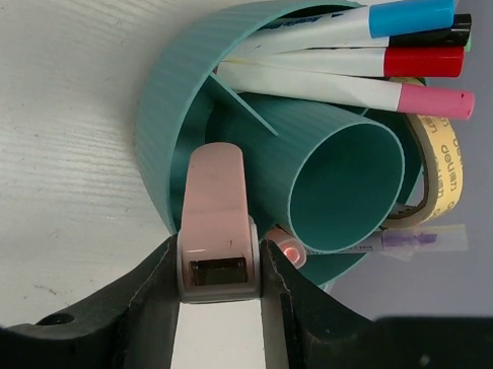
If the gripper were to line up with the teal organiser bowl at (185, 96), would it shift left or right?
Looks like left.
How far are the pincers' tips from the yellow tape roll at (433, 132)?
Around 111mm to the yellow tape roll at (433, 132).
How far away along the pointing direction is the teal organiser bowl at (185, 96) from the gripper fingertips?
Approximately 45mm.
